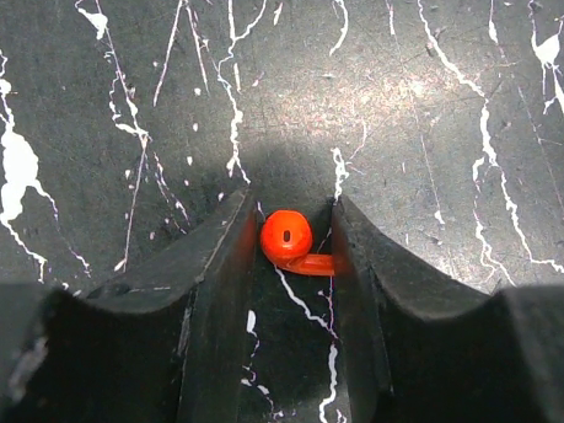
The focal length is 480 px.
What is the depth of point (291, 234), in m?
0.144
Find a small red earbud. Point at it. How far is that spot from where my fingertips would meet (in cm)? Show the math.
Where the fingertips would meet: pixel (292, 206), depth ≈ 14.9 cm
Small red earbud: pixel (286, 234), depth ≈ 14.4 cm
Forward = object depth - fingertip depth = 14.4 - 14.9 = -0.5 cm
Right of the fingertips ≈ -0.2 cm
Down from the fingertips ≈ 0.8 cm
Total distance = √(forward² + right² + down²) = √((-0.5)² + (-0.2)² + 0.8²) = 1.0 cm
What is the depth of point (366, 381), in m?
0.070
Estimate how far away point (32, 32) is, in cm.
15.1
